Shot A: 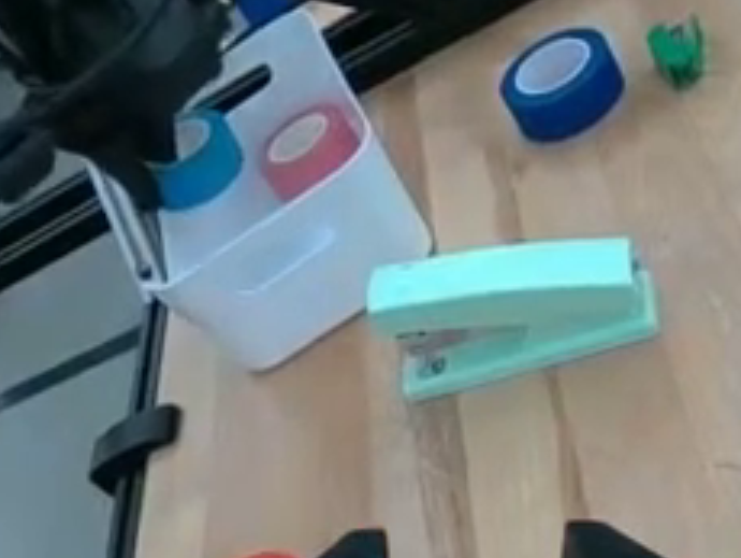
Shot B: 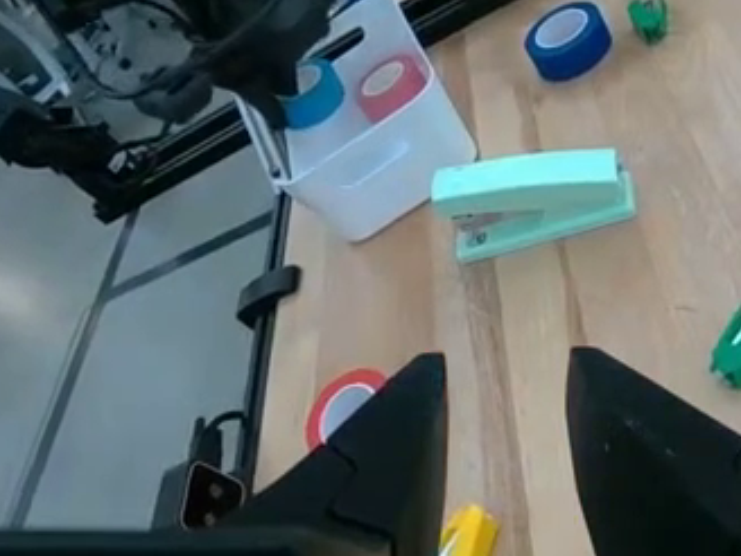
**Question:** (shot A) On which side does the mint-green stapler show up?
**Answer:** Right.

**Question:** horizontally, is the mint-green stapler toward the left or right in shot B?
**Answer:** Right.

